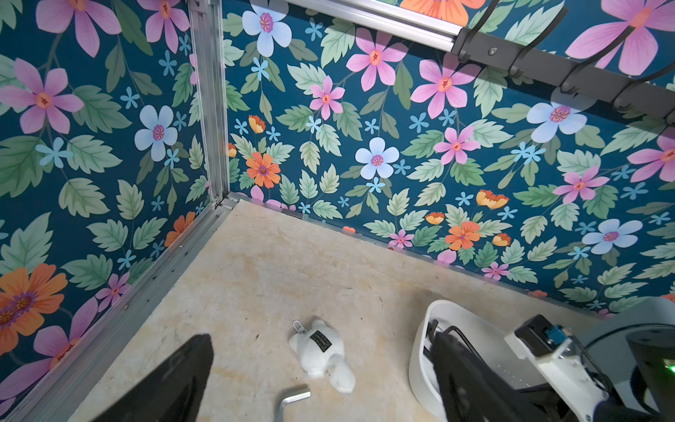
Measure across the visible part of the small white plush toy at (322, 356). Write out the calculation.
Real span ≈ 6.5 cm
Opposite edges: (302, 367), (343, 345)
Span in pixels = √((343 − 302)² + (367 − 345)²) = 47 px
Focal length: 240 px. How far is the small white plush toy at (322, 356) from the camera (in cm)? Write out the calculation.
Distance from the camera = focal length × real span ÷ span in pixels = 240 × 6.5 ÷ 47 = 33.2 cm
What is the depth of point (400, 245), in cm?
60.1
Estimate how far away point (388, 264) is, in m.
0.543
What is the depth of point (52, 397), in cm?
29.9
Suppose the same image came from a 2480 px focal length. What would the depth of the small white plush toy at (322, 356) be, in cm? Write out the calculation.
Distance from the camera = focal length × real span ÷ span in pixels = 2480 × 6.5 ÷ 47 = 343.0 cm
